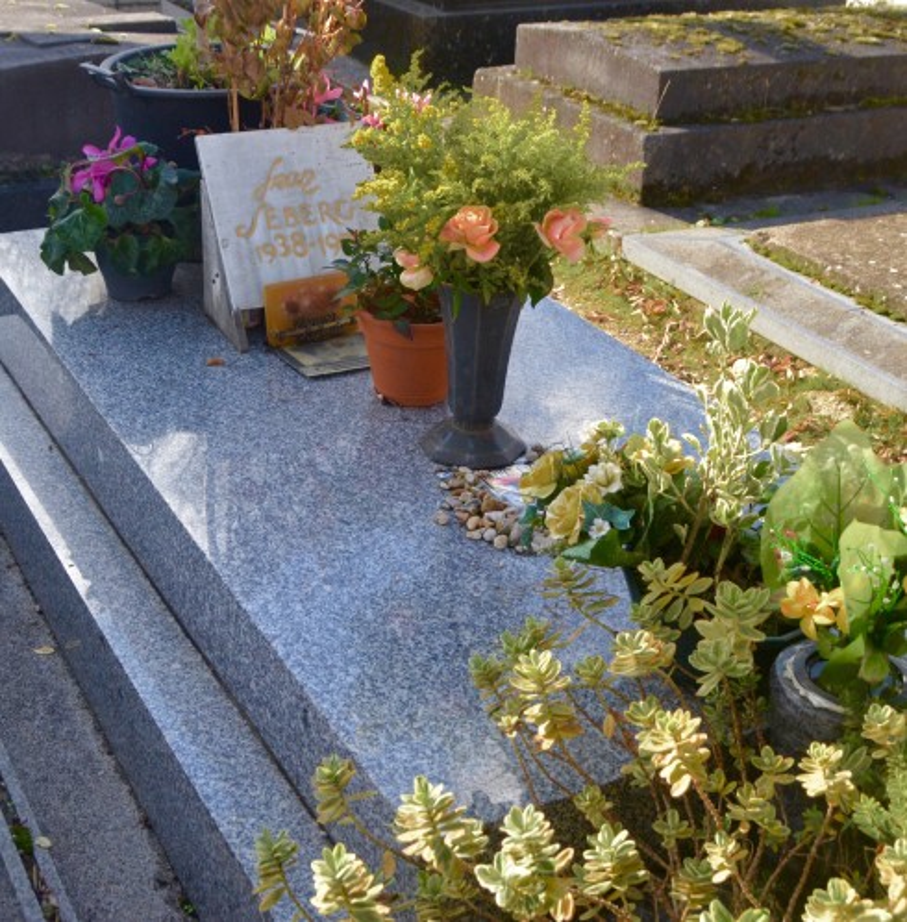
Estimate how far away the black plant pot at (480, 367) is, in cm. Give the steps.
Endpoints: (497, 295), (479, 470)
Actual span: about 37.6 cm
Span in pixels = sqrt((497 - 479)^2 + (470 - 295)^2) = 176 px
Focal length: about 1310 px
Distance from the camera = focal length * actual span / span in pixels = 1310 * 37.6 / 176 = 279.9 cm
